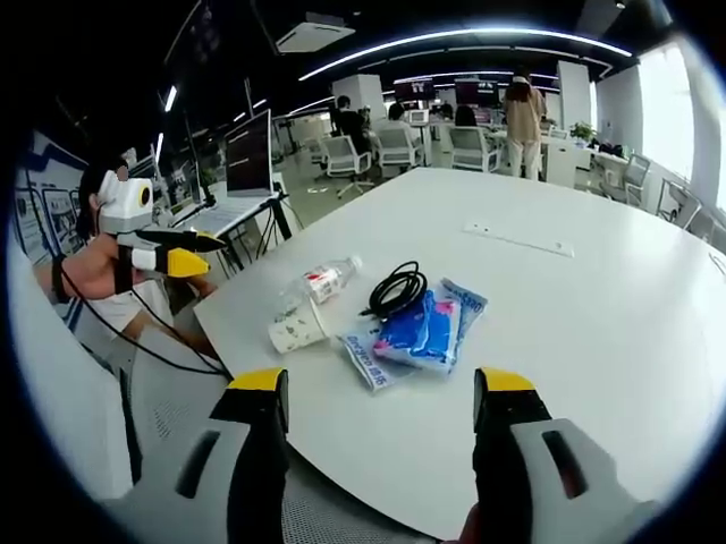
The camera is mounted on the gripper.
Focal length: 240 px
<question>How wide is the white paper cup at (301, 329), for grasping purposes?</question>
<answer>50 mm.</answer>
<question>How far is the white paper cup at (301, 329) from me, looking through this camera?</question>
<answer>319 mm.</answer>
